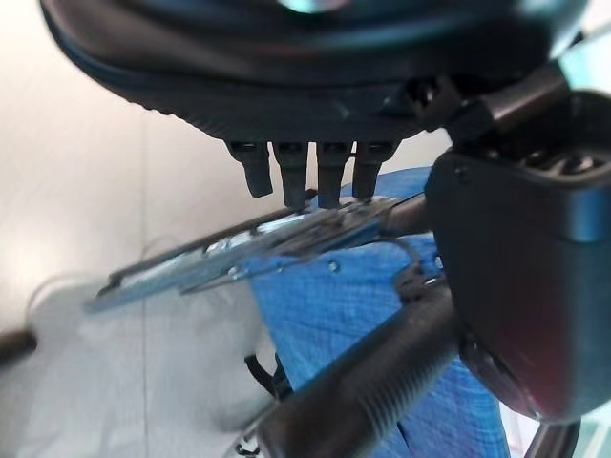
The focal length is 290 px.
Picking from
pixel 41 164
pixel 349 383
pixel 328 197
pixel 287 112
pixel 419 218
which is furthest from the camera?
pixel 41 164

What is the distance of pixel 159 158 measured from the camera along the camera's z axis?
74.7cm

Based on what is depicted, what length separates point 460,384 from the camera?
0.218 m

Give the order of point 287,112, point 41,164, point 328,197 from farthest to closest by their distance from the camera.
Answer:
point 41,164 → point 328,197 → point 287,112

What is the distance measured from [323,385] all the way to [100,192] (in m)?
0.772

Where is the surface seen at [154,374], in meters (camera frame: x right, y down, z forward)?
(-0.391, 0.323, 0.678)

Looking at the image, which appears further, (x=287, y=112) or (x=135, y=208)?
(x=135, y=208)

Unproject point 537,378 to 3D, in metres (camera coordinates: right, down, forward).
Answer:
(0.049, 0.031, 0.064)

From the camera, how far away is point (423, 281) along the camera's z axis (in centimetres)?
17.7

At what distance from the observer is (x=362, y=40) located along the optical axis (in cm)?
4.4

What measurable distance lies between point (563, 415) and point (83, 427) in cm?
83.4

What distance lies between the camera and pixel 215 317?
2.572 ft

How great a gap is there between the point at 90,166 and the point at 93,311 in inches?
12.86

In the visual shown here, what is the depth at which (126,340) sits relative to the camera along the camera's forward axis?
0.654 meters

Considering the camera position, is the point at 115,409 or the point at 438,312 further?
the point at 115,409

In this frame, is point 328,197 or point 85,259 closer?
point 328,197

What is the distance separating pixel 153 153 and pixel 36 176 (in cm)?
23.7

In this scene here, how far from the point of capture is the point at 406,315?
0.115m

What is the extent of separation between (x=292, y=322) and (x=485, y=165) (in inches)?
16.48

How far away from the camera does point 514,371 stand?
0.068 m

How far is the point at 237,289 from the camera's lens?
2.730 ft

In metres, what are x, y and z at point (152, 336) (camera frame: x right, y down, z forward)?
(-0.401, 0.235, 0.687)

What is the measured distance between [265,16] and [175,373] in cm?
83.5
